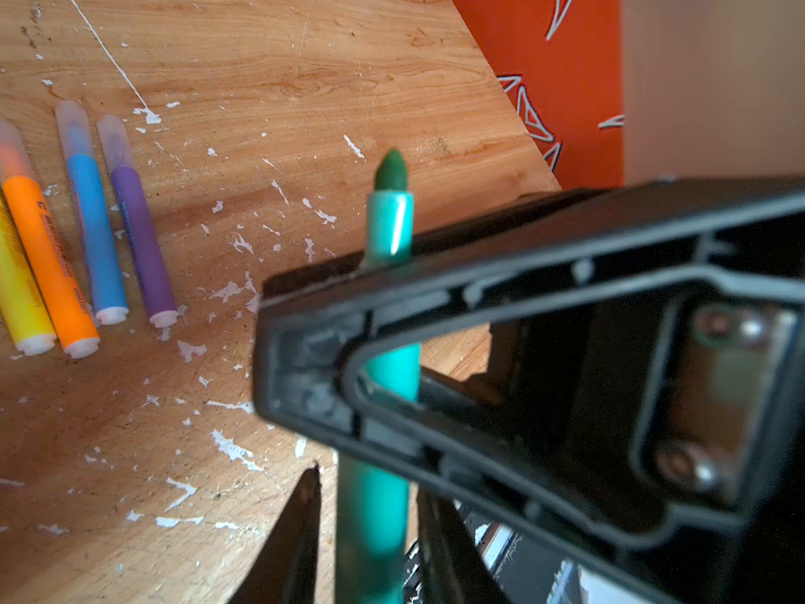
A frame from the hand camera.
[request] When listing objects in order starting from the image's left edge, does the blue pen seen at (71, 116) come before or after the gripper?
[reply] before
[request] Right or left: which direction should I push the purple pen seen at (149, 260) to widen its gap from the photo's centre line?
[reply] left
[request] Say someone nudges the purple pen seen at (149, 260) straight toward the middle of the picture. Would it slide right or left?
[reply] right
